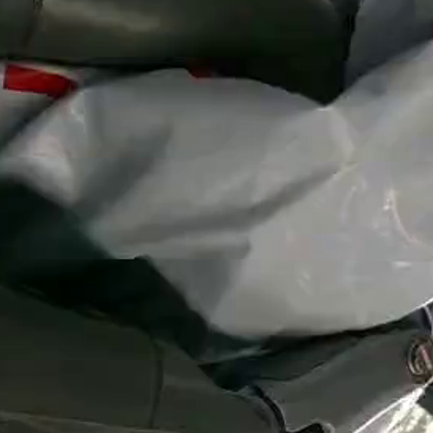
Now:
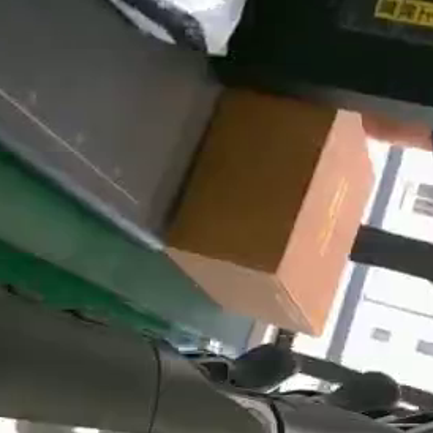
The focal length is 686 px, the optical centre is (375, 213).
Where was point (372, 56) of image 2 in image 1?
out of view
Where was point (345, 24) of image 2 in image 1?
out of view
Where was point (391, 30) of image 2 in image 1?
out of view
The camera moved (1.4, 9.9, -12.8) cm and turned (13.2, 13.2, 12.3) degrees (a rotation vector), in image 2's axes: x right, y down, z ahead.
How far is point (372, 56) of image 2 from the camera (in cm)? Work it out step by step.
Same point in image 1: out of view, so can't triangulate
Estimated depth ~ 54.2 cm
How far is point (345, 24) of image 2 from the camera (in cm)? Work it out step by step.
Same point in image 1: out of view, so can't triangulate
Estimated depth ~ 55.5 cm
